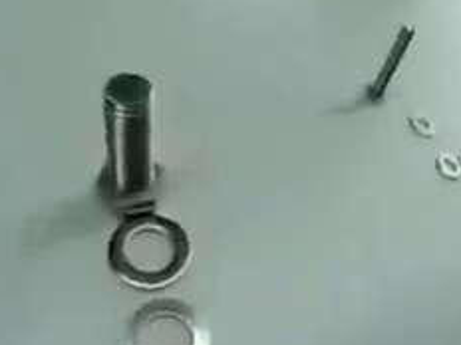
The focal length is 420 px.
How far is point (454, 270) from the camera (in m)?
0.192
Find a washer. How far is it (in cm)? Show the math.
Pixel: (155, 310)
Endpoints: (128, 342), (209, 342)
Span in the image = 209 - 128 = 81 px
Physical span: about 3.4 cm
Depth = focal length * physical span / span in the image = 420 * 3.4 / 81 = 17.6 cm
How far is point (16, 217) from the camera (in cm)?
19.2
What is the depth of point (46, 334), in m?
0.164
